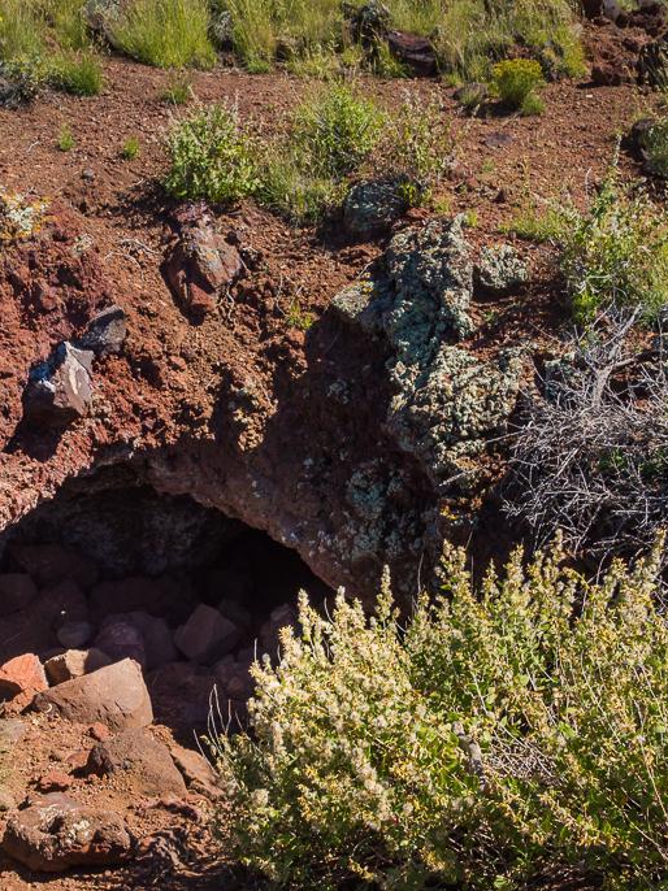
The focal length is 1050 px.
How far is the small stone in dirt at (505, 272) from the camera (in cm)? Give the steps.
Opposite edges: (473, 269), (530, 269)
Actual span ≈ 30.9 cm
Span in the image = 530 - 473 = 57 px
Depth = focal length * actual span / span in the image = 1050 * 30.9 / 57 = 569.2 cm
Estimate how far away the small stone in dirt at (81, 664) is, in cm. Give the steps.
Opposite edges: (47, 681), (110, 658)
Actual span ≈ 38.8 cm
Span in the image = sqrt((110 - 47)^2 + (681 - 658)^2) = 67 px
Depth = focal length * actual span / span in the image = 1050 * 38.8 / 67 = 608.1 cm
